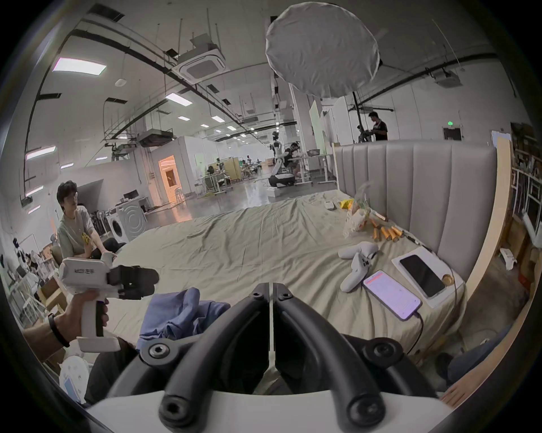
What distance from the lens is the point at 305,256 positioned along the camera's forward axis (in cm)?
54.8

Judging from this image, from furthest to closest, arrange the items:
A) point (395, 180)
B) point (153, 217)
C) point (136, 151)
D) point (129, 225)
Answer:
1. point (136, 151)
2. point (153, 217)
3. point (129, 225)
4. point (395, 180)

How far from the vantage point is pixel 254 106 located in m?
6.68

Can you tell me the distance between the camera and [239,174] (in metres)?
6.91

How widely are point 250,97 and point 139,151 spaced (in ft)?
20.11

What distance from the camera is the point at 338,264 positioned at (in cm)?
46.8

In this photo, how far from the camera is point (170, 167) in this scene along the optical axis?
6.62 metres

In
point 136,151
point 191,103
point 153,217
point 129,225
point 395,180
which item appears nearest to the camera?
point 395,180

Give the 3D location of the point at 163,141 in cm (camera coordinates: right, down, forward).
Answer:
(-516.9, -362.0, 597.2)

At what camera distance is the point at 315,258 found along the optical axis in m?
0.52

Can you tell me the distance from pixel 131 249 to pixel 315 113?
4.76 metres

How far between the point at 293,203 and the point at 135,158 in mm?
8690

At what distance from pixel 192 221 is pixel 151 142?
7.33 meters

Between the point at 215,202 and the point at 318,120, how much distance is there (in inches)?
147.47

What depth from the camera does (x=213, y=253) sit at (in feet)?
2.30

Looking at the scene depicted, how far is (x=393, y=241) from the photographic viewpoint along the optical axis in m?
0.48

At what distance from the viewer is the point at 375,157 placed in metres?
0.62

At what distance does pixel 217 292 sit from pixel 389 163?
2.676 ft

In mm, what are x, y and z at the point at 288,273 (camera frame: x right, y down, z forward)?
(54, 182, 489)

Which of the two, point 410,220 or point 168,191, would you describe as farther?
point 168,191

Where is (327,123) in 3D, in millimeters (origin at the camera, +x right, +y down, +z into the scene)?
(1487, -2464, 3612)

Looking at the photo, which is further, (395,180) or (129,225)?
(129,225)

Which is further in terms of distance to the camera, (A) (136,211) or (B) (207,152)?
(B) (207,152)
